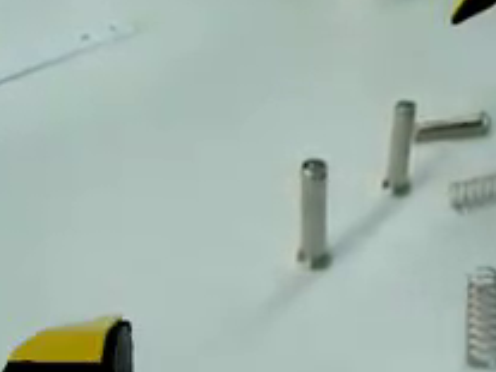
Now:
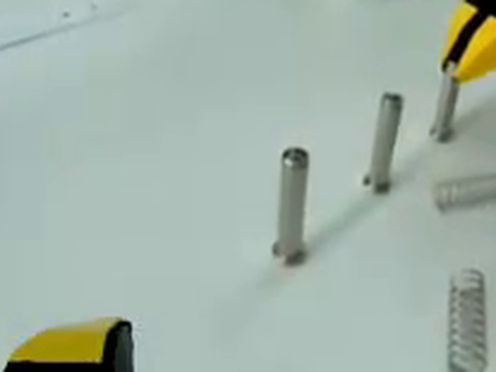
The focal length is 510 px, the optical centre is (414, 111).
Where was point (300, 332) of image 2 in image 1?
[322, 334]
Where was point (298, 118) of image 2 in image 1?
[312, 127]
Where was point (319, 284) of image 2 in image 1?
[339, 288]
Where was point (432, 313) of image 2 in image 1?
[448, 311]
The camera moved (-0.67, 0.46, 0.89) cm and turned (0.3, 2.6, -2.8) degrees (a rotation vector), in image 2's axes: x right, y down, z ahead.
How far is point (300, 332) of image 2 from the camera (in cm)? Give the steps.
Same point in image 1: (322, 334)
Lens distortion: too large to triangulate
Depth: about 19.4 cm
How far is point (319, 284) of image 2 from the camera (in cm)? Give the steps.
Same point in image 1: (339, 288)
Lens distortion: too large to triangulate
Depth: about 22.0 cm
